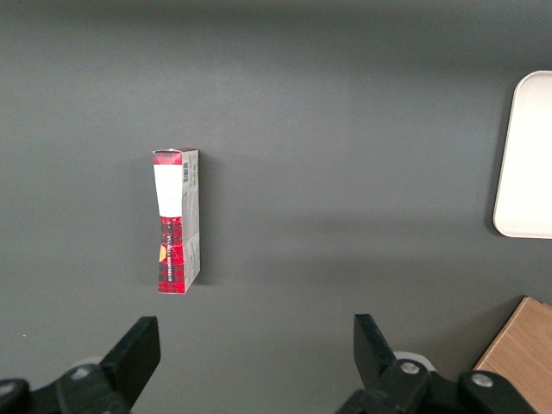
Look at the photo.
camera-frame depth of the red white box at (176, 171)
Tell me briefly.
It's roughly 43.5 centimetres from the lens.

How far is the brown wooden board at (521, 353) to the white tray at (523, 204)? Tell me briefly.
That's roughly 24.2 centimetres.

